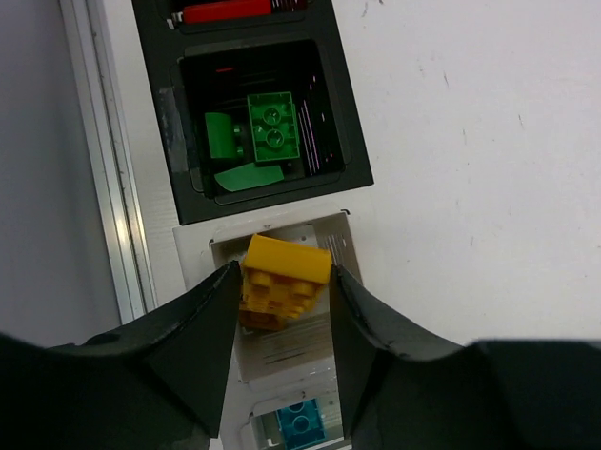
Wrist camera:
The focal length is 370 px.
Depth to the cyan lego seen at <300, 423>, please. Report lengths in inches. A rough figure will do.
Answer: Estimated at 11 inches.
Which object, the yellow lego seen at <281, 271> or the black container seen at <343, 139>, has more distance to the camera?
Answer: It would be the black container.
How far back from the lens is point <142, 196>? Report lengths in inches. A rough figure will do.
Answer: That's 12 inches.
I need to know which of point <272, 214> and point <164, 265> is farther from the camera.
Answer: It would be point <164, 265>.
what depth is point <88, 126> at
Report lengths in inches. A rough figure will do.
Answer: Maybe 13 inches.
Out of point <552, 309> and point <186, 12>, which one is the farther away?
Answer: Looks like point <552, 309>.
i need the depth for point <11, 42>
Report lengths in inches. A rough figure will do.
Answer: Depth: 10 inches.
